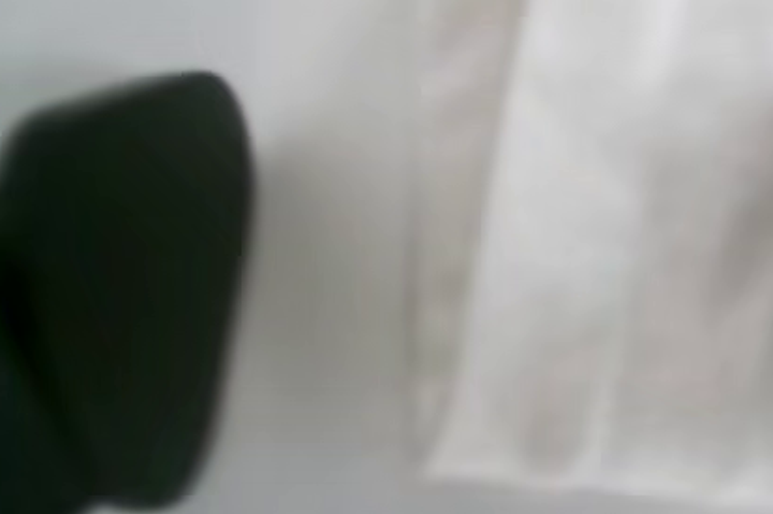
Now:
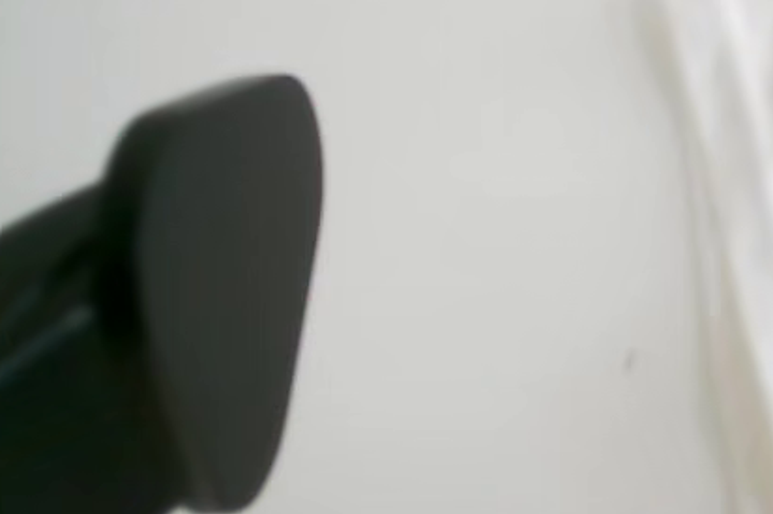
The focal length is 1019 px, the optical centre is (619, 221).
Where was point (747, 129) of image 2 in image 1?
[465, 94]
